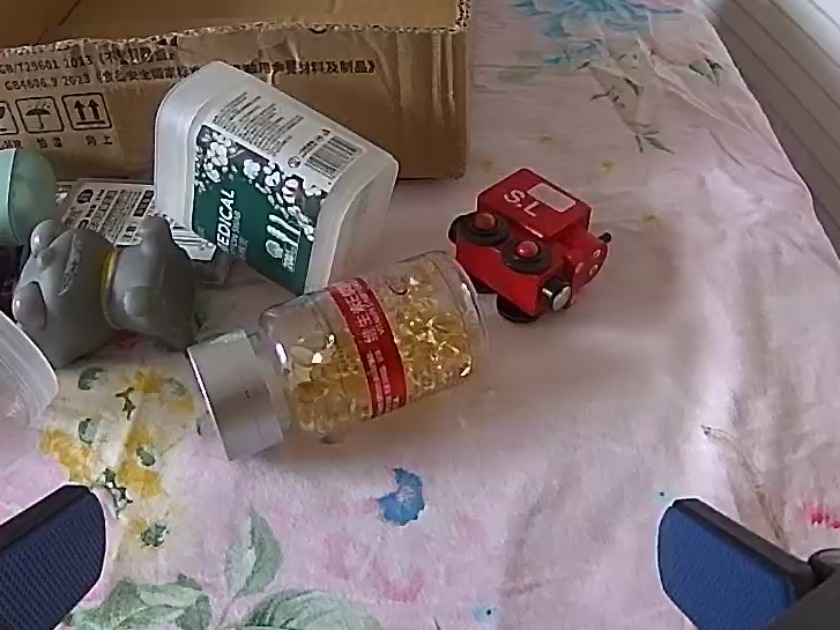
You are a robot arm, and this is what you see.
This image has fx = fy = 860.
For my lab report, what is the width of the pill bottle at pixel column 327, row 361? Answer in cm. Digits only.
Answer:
4.3
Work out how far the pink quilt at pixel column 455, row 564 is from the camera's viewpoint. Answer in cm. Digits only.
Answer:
25.6
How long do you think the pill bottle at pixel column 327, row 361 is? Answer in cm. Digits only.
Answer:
9.2
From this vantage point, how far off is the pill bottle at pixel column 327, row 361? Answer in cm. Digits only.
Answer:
26.5
